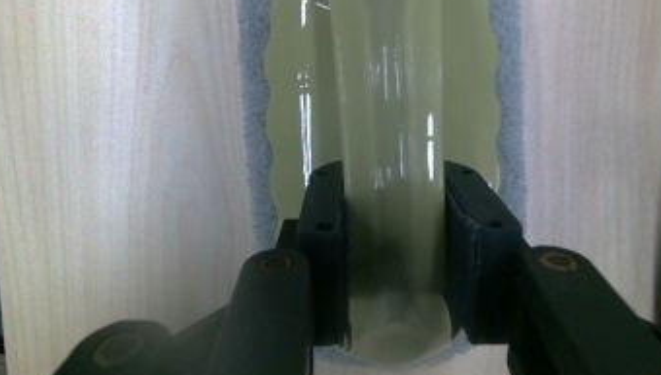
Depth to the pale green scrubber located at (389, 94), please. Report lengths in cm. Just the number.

8.3

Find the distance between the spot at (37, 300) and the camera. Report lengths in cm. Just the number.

16.4

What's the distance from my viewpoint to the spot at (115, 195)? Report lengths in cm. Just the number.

15.3

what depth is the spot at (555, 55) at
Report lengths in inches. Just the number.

5.1

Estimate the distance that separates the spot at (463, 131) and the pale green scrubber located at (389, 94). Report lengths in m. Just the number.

0.032

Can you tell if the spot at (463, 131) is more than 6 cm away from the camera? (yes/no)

yes

